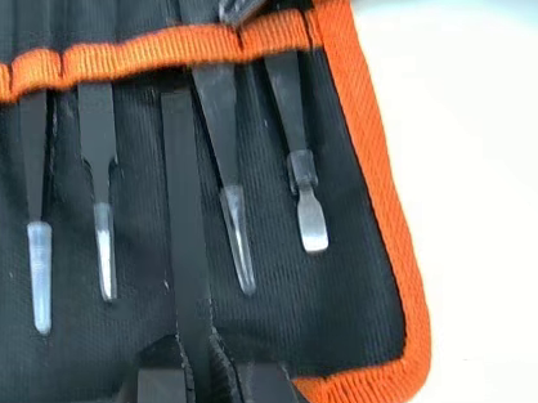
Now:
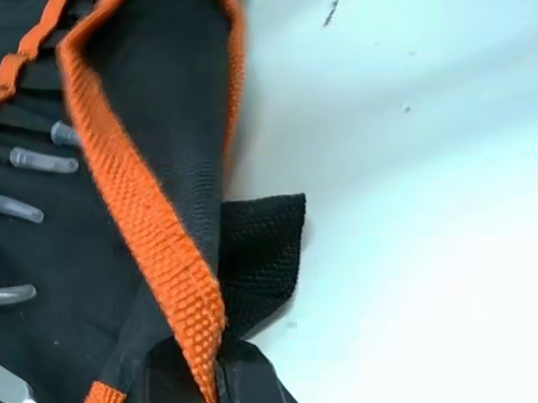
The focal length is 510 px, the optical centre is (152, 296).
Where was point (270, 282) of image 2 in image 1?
moved
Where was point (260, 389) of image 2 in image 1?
on the gripper
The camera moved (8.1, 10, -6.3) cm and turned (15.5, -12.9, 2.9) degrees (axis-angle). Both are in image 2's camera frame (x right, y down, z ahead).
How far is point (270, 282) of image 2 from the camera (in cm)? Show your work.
Same point in image 1: it moved, so can't triangulate
Estimated depth: about 11.0 cm
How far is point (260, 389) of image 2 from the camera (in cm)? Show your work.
Same point in image 1: it moves with the camera, so can't triangulate
Estimated depth: about 7.2 cm
